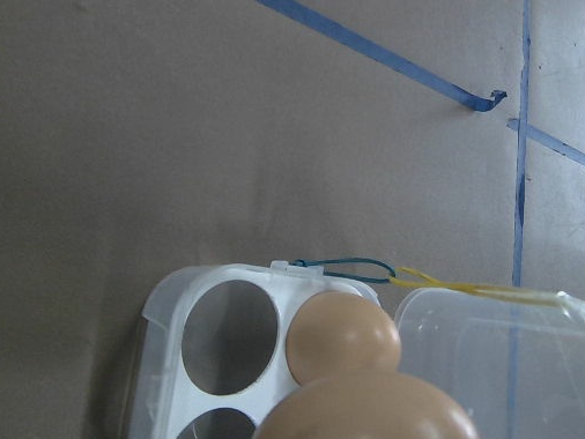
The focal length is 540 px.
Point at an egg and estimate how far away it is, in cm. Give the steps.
Pixel: (339, 332)
Edge pixels: (286, 342), (395, 325)
Size in the image = √((395 - 286)² + (342 - 325)²) = 110 px
Actual size ≈ 4.6 cm
Distance = focal length · actual size / size in the image = 540 · 4.6 / 110 = 22.6 cm
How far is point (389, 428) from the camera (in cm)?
13.8
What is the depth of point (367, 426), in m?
0.138
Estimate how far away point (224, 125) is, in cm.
24.5
